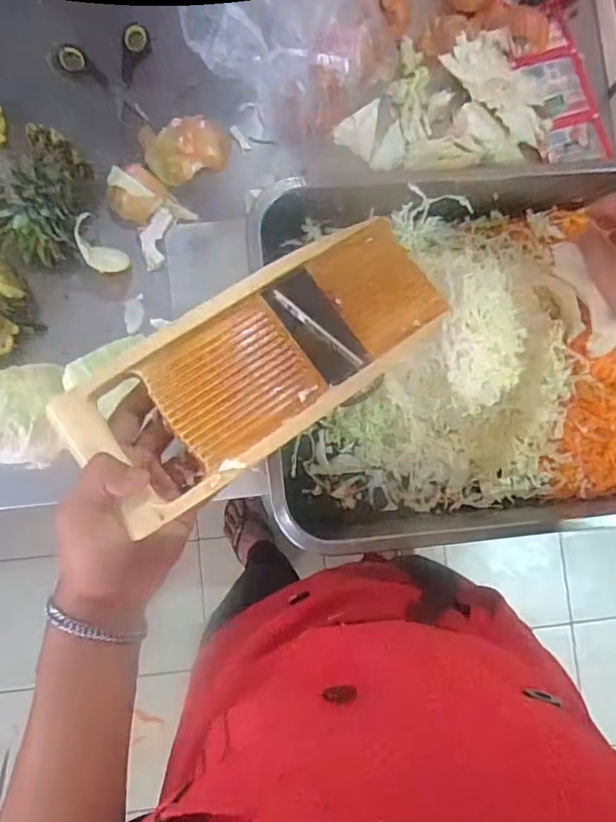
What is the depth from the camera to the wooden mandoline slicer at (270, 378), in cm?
38.6
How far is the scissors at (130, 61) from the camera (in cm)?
60.1
